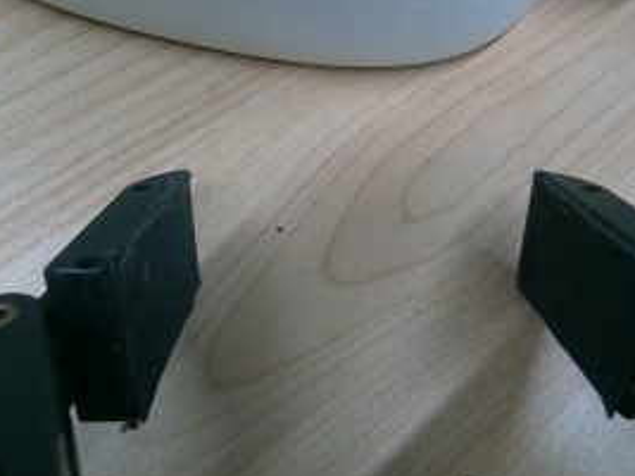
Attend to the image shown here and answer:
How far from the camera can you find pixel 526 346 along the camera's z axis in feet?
0.332

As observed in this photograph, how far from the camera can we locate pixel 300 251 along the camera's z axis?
11.0 cm

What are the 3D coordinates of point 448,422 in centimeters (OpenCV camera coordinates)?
(2.4, 3.4, 9.6)

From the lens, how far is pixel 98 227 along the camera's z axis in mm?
74

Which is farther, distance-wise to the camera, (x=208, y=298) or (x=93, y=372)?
(x=208, y=298)

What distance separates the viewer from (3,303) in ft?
0.223

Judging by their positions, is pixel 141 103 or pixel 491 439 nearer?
pixel 491 439

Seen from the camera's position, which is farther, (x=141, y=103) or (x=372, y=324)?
(x=141, y=103)

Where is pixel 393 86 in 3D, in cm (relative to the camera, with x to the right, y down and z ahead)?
(1.9, -3.8, 12.7)

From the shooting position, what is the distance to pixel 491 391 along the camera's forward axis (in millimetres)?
98

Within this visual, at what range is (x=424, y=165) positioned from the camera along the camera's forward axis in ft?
0.388

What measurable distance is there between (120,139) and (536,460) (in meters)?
0.111

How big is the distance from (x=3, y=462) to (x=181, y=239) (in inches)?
1.82

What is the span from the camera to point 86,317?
6.6cm

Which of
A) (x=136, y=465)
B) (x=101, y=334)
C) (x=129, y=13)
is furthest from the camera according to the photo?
(x=129, y=13)

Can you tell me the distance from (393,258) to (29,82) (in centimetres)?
10.0

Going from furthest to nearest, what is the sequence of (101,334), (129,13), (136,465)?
(129,13)
(136,465)
(101,334)

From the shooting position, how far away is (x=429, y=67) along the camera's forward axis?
13.0cm

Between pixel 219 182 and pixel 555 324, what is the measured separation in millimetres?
74

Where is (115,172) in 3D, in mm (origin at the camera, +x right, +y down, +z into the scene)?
(-46, -15, 118)

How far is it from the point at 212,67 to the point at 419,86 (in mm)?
52

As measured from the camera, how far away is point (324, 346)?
10.2 cm

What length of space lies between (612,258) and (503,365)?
39 millimetres
